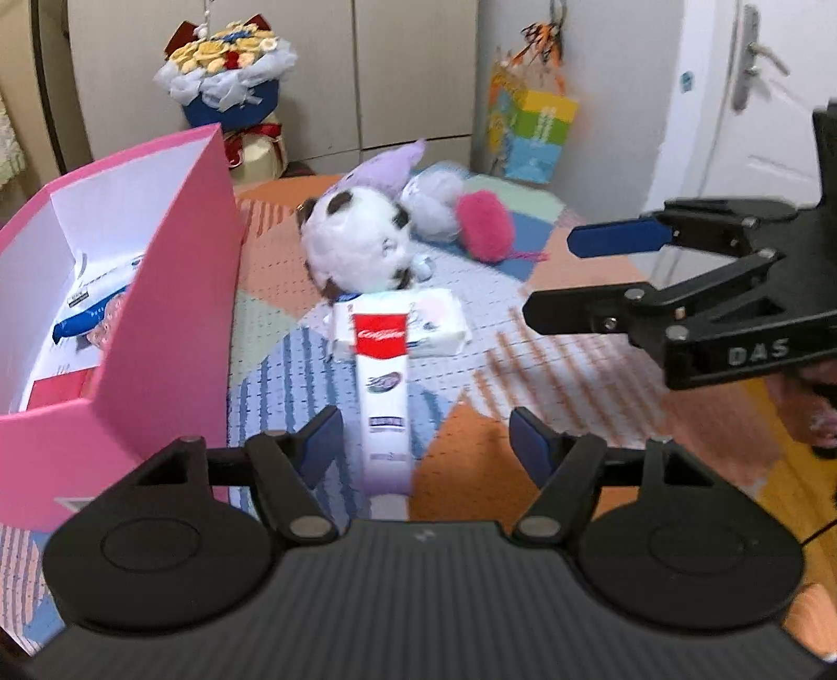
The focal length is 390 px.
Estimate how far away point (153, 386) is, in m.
0.118
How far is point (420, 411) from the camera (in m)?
0.213
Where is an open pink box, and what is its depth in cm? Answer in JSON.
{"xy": [173, 314], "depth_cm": 15.0}
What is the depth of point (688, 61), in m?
0.406
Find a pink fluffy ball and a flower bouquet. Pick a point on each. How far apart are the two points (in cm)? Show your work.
Pink fluffy ball: pixel (484, 223), depth ≈ 29.9 cm
Flower bouquet: pixel (225, 79), depth ≈ 50.5 cm
Offset in the image plane ≈ 50.7 cm
Depth offset = 50.5 − 29.9 = 20.6 cm
Distance = √(offset in the image plane² + depth offset²) = √(50.7² + 20.6²) = 54.7 cm
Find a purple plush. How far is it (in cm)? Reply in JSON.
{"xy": [387, 162], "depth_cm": 30.6}
